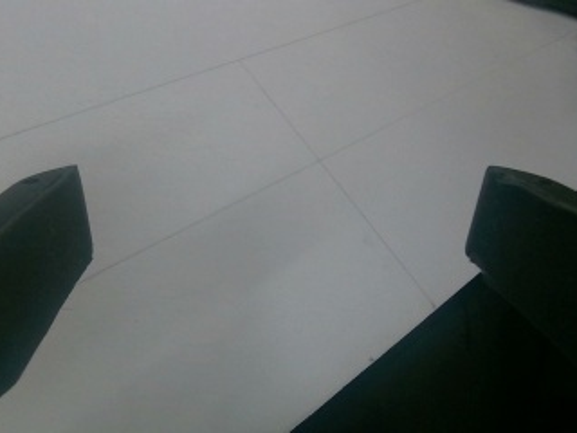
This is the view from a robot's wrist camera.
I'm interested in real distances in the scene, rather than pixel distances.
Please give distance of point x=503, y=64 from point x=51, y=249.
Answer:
~37.9 cm.
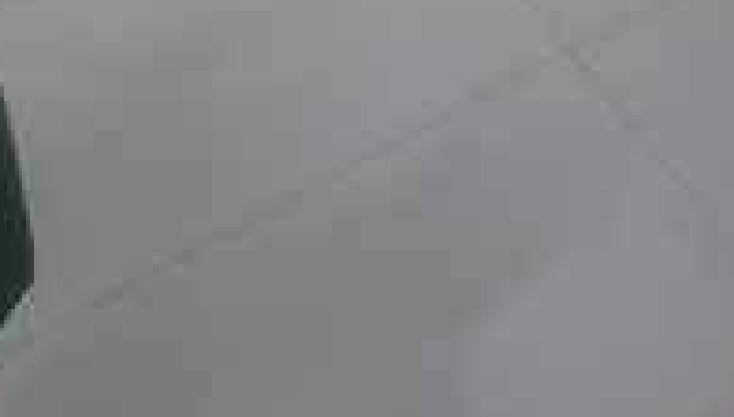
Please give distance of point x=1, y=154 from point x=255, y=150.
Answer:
~13.1 cm.
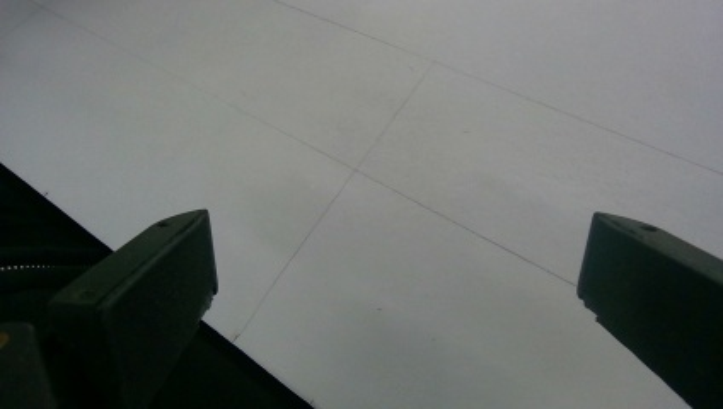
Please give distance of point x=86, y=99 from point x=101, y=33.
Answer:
~6.4 cm.
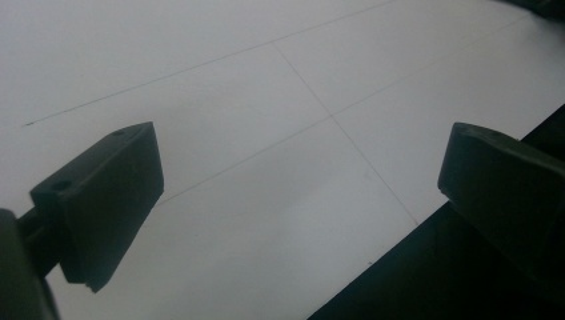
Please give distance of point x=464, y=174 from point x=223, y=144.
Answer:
~16.0 cm.
